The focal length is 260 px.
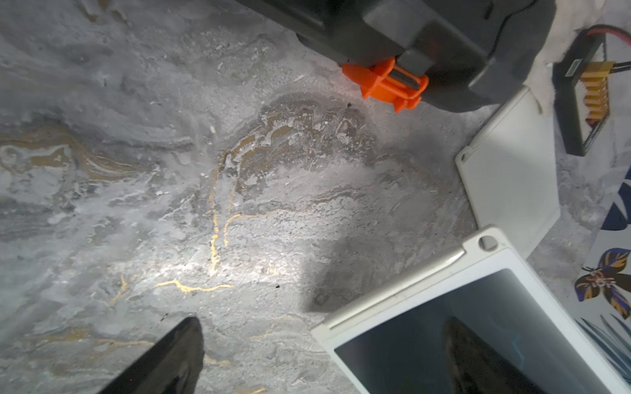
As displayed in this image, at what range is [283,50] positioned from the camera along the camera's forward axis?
152 millimetres

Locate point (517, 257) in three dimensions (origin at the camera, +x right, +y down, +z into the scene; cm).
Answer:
(10.6, 2.9, 13.1)

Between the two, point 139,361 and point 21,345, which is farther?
point 21,345

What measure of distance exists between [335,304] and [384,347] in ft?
0.213

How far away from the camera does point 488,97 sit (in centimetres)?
14.0

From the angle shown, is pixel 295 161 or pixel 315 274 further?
pixel 315 274

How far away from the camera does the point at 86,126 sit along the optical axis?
12.6 cm

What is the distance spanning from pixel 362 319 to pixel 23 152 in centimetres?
19.6

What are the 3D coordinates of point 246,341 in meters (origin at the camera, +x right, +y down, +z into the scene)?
(-0.053, 0.105, 0.205)

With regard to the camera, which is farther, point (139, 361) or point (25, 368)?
point (25, 368)

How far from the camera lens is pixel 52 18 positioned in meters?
0.110

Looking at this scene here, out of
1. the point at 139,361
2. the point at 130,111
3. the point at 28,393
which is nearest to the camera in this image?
the point at 139,361

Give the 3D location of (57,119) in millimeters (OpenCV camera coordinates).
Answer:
(-118, -33, 121)

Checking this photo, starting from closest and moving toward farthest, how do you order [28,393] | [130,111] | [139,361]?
[139,361] < [130,111] < [28,393]

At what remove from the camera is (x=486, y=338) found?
152 millimetres

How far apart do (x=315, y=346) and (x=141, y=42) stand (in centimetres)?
24.4

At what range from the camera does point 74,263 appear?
0.463 ft

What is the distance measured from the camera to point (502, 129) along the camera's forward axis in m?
0.264

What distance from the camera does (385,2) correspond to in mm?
92

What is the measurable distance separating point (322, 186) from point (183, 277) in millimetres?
108

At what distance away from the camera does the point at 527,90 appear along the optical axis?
26.1 centimetres

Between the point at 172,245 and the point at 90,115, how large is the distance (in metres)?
0.075
